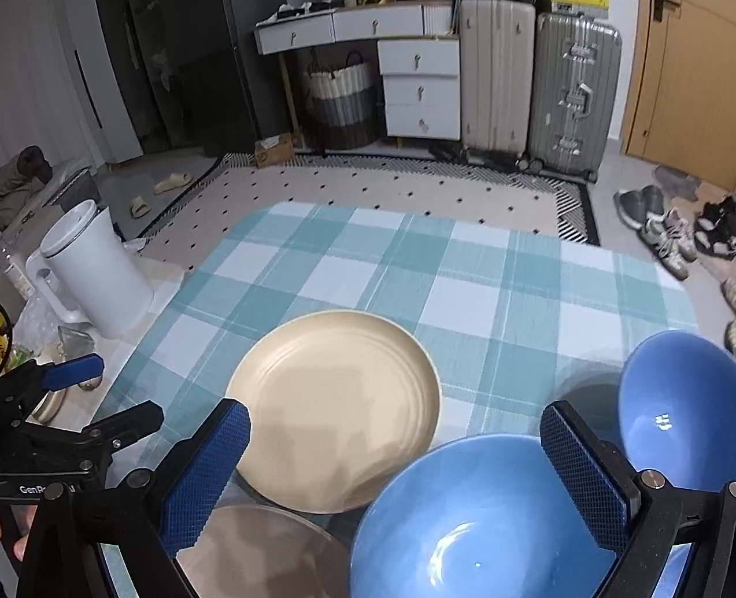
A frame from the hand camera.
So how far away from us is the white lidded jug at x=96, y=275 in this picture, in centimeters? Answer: 54.7
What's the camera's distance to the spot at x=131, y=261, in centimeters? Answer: 63.7
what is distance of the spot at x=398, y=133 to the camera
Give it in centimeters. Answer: 171.5
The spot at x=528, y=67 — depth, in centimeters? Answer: 118.1
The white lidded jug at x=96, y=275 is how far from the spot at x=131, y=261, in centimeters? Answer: 10.0
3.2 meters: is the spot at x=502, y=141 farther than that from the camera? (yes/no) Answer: No.
